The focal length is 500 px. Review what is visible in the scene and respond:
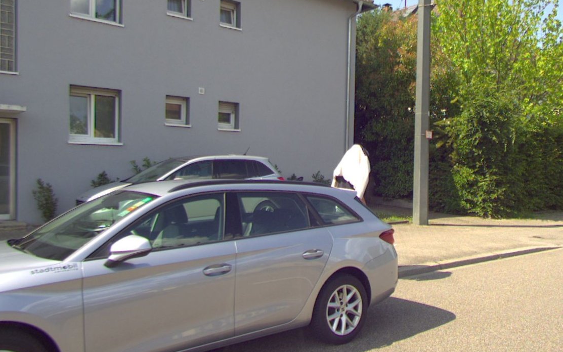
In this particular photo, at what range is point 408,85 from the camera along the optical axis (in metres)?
16.7

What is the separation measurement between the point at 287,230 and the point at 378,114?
50.1ft

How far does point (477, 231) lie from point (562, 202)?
25.8 feet

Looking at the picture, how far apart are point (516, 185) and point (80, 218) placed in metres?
15.0

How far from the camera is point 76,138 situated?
40.4ft

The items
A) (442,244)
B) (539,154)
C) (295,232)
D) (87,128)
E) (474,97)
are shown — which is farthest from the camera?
(539,154)

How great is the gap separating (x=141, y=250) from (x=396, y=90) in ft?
43.7

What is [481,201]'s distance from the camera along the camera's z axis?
52.3 feet

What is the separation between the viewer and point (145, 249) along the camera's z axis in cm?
501

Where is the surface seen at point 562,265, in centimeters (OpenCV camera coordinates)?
(478, 147, 813)

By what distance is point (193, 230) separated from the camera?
4.75 meters

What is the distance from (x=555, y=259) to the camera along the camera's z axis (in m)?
8.76

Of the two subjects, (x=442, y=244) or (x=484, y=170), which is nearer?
(x=442, y=244)

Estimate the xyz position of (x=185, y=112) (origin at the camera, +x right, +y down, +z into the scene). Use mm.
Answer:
(-2525, -1643, 13814)

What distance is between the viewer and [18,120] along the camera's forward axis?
1136cm

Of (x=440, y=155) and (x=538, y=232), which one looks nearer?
(x=538, y=232)

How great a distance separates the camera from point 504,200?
16.0 metres

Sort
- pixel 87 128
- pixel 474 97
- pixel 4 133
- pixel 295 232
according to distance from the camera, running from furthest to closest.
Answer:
1. pixel 474 97
2. pixel 87 128
3. pixel 4 133
4. pixel 295 232

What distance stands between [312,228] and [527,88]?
15.3 metres

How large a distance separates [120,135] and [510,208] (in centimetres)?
1190

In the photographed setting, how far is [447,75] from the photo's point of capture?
16499mm

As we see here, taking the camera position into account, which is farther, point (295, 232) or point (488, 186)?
point (488, 186)

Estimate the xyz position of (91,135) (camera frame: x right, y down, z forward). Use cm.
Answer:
(-450, -93, 1251)
